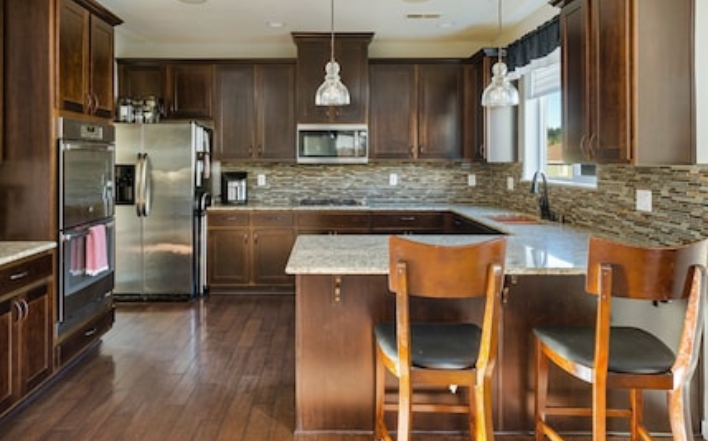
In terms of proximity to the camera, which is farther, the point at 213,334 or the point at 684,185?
the point at 213,334

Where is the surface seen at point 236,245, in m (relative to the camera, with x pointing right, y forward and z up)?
(-1.13, 5.15, -0.23)

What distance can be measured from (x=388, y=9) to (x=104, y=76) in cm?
229

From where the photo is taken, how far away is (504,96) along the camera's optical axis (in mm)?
2892

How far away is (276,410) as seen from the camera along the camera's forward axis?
279cm

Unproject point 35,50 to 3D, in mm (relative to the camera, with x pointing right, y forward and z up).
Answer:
(-1760, 2788, 937)

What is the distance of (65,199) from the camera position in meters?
2.97

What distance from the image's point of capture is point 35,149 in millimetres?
2840

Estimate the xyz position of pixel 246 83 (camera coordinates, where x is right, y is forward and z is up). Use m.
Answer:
(-1.08, 5.29, 1.38)

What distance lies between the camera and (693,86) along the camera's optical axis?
8.66 ft

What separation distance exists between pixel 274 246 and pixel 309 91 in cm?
153

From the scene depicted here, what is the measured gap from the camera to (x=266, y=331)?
13.5 feet

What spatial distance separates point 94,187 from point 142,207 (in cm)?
136

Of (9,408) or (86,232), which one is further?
(86,232)

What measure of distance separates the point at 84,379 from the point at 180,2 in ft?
9.24

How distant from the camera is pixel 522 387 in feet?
8.66

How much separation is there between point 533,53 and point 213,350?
3.24 m

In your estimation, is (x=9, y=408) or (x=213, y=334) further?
(x=213, y=334)

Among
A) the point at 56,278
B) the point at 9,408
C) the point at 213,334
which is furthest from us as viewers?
the point at 213,334

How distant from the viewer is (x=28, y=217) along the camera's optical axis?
288cm

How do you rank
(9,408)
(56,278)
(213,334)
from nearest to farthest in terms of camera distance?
(9,408), (56,278), (213,334)

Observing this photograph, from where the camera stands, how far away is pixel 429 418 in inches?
104

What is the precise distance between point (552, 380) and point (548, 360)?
20 centimetres
